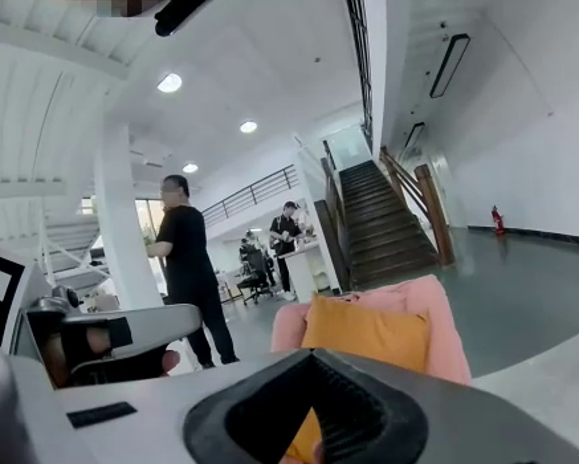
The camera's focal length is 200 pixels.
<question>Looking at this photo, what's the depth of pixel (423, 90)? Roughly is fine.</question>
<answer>About 2.5 metres.</answer>
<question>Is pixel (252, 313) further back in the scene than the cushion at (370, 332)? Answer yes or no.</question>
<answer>Yes.</answer>
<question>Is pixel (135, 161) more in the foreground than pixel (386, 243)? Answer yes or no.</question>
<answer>No.</answer>
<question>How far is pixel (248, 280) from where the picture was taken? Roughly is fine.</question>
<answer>Roughly 3.8 metres from the viewpoint.</answer>
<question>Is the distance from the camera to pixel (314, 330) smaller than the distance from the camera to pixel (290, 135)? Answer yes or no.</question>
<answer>Yes.</answer>
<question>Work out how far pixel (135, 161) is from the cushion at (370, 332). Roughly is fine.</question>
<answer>~7.6 metres</answer>
